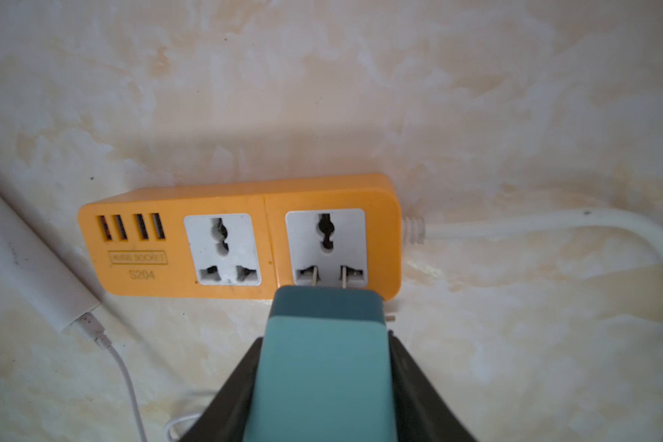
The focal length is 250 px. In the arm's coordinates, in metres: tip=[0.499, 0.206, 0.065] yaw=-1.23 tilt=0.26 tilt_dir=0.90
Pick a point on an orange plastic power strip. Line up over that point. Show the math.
Orange plastic power strip: pixel (133, 230)
Spot straight below the gripper: (328, 355)
Gap right in the picture ≈ -0.095 m
Gap up in the picture ≈ 0.037 m
Picture right, in the arm's axes = (cos(yaw), sin(yaw)) = (cos(-1.23), sin(-1.23)) = (0.334, -0.942)
Picture up, in the arm's axes = (-sin(yaw), cos(yaw)) = (0.942, 0.334)
Move = gap right · picture right + gap up · picture up = -0.095 · (0.334, -0.942) + 0.037 · (0.942, 0.334) = (0.003, 0.102) m
Goal = tip + move = (0.499, 0.206) + (0.003, 0.102) = (0.502, 0.308) m
Distance to move = √(0.003² + 0.102²) = 0.102 m
Lined up already (within 0.02 m)? 0.102 ≥ 0.02, so no
